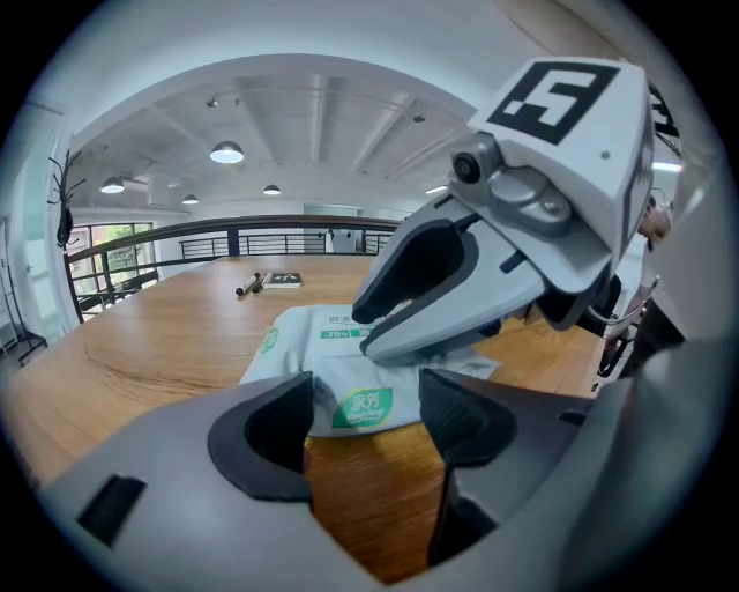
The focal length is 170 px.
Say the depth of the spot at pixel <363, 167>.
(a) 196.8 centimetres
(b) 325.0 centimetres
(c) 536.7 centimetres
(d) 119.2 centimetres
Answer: c
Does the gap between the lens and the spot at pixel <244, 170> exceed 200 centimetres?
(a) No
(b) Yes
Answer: b
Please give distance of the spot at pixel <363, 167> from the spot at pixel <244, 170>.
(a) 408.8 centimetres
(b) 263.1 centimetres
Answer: a
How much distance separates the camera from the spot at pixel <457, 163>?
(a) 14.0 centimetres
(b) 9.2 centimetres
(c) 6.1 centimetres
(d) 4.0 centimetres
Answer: b
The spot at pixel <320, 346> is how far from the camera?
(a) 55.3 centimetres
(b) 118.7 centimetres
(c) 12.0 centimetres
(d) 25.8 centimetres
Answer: c
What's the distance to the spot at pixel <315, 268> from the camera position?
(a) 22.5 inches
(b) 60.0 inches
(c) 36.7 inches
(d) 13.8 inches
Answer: a
